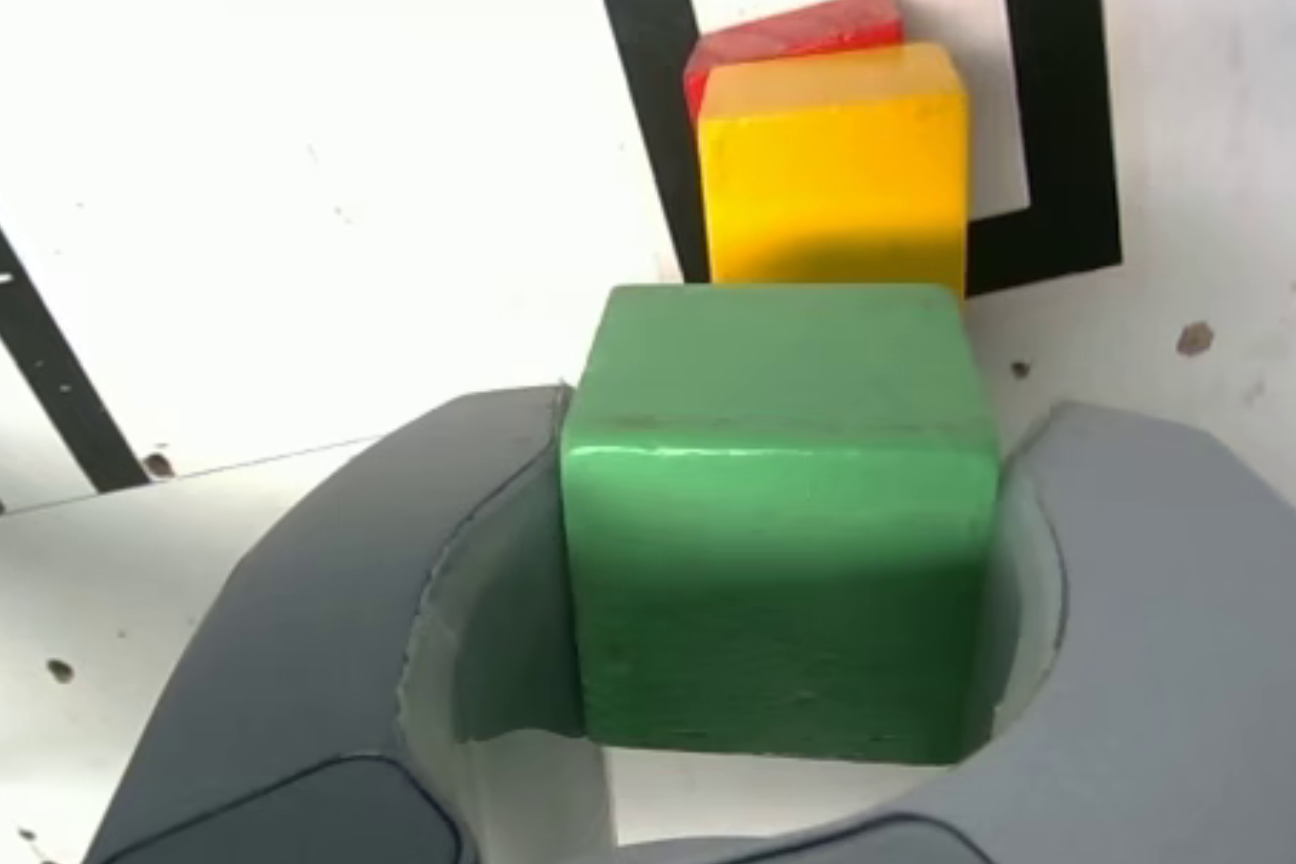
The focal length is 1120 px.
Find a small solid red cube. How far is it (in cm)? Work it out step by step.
Location: (862, 21)
Edges: (683, 83), (895, 4)
Size in pixels = sqrt((895 - 683)^2 + (83 - 4)^2) = 226 px
Real size ≈ 4.3 cm
Depth = focal length * real size / size in pixels = 1120 * 4.3 / 226 = 21.3 cm
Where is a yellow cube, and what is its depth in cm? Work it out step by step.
Location: (831, 155)
Edges: (702, 168), (968, 168)
Size in pixels = 968 - 702 = 266 px
Real size ≈ 4.0 cm
Depth = focal length * real size / size in pixels = 1120 * 4.0 / 266 = 16.8 cm
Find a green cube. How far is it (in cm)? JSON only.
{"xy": [779, 450], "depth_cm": 9.7}
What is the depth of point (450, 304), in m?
0.281
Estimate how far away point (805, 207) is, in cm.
17.3
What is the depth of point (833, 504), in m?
0.099
